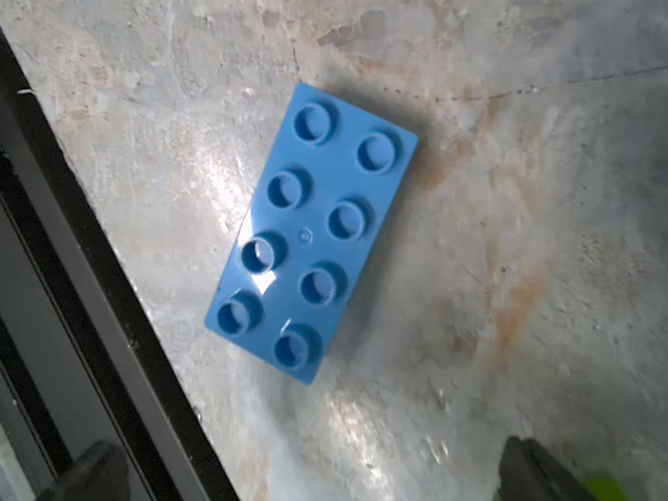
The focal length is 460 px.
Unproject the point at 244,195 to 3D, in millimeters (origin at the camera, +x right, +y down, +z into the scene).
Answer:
(-26, -15, 133)

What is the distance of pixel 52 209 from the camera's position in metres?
0.141

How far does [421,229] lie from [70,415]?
125 millimetres

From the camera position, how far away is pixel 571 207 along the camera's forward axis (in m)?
0.124

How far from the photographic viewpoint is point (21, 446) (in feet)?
0.509

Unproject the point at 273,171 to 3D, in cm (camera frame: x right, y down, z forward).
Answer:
(-1.5, -1.8, 11.1)

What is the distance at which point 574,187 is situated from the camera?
0.123 metres

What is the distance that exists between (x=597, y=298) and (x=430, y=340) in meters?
0.044

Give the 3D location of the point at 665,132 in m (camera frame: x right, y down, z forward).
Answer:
(0.081, -0.028, 0.118)

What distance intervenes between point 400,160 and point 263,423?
8.6cm

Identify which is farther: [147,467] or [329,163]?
[147,467]

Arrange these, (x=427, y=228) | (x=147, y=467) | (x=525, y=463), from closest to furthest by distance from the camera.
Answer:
(x=525, y=463), (x=427, y=228), (x=147, y=467)

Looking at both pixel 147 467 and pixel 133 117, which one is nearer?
pixel 133 117

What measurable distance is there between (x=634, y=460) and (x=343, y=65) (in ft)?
0.410

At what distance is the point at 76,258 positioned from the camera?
5.61 inches

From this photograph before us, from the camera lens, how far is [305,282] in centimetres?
11.5

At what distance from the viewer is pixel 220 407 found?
147mm

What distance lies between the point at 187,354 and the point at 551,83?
125mm

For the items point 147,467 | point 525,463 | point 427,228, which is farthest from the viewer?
point 147,467

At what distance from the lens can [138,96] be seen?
0.431ft

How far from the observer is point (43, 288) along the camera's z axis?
0.146 meters

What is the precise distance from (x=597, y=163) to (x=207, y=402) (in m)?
0.126

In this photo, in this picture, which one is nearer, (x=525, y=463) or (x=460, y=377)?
(x=525, y=463)
